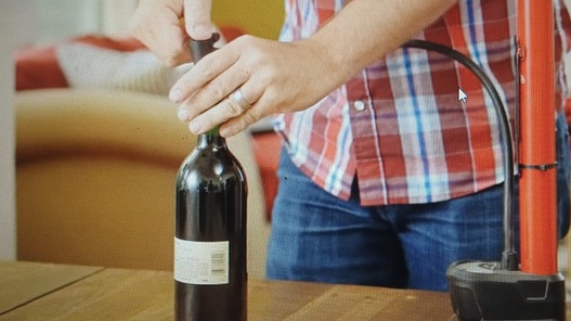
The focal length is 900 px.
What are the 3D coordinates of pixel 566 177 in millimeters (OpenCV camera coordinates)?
(317, 19, 1009)

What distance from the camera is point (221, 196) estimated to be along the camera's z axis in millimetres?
772

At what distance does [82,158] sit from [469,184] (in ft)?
3.44

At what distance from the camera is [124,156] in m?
1.77

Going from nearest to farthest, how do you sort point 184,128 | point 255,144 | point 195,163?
point 195,163
point 184,128
point 255,144

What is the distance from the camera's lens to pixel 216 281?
780 mm

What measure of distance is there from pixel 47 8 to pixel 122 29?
0.21 meters

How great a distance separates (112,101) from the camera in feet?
6.40

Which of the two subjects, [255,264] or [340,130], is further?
[255,264]

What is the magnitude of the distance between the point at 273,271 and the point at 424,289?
0.65ft

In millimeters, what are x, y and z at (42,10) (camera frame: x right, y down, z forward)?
(-483, -299, 1790)

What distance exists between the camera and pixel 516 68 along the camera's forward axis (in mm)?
801

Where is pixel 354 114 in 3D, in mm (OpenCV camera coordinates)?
(82, -54, 1059)

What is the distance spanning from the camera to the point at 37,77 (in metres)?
2.02

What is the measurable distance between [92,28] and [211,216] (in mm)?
1143

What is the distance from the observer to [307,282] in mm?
1007

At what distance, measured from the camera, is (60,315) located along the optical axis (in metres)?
0.90

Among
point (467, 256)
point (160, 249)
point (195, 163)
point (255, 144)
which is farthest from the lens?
point (255, 144)

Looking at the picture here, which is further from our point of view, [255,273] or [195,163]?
[255,273]

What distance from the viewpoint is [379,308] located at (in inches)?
35.1

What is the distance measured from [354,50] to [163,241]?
2.20ft

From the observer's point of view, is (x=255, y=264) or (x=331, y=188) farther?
(x=255, y=264)

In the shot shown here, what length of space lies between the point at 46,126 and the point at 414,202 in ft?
3.68
